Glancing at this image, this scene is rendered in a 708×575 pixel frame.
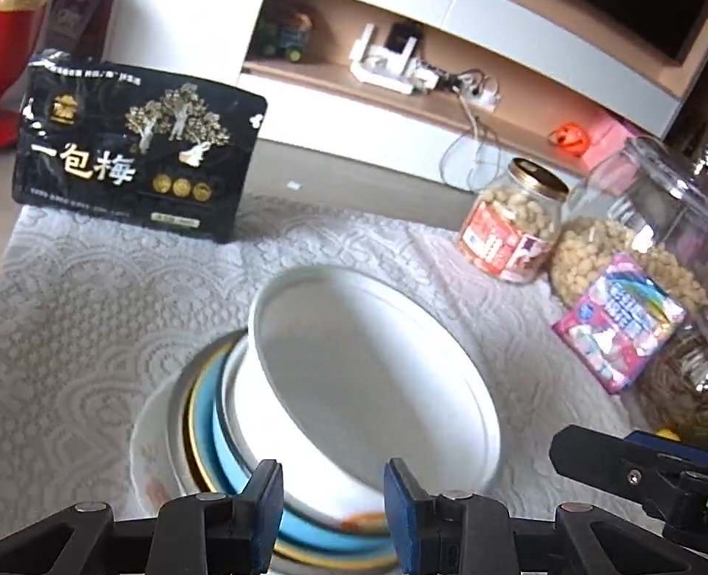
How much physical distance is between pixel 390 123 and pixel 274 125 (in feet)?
1.335

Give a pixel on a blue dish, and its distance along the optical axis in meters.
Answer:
[233,463], 0.237 meters

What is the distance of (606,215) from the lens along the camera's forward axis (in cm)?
68.2

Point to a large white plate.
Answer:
[155, 441]

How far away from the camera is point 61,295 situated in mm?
421

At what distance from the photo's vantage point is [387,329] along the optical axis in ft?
1.011

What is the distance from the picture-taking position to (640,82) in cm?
192.8

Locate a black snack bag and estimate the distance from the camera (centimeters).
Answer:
(140,163), 49.3 centimeters

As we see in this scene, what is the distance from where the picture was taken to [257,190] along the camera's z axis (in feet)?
5.127

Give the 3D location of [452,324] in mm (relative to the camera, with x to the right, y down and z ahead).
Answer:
(107, 39, 592)

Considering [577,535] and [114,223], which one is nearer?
[577,535]

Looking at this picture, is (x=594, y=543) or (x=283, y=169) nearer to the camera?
(x=594, y=543)

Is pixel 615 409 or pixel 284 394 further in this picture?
pixel 615 409

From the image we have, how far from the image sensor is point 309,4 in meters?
1.832

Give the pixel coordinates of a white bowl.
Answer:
(367, 382)

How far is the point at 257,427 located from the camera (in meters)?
0.229

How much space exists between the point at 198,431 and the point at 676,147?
273.7 cm

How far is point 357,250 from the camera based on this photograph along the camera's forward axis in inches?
25.50

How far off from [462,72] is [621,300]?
70.08 inches

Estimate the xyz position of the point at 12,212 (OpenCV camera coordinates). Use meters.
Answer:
(-0.794, -0.194, 1.104)

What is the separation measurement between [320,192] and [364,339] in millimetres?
1432
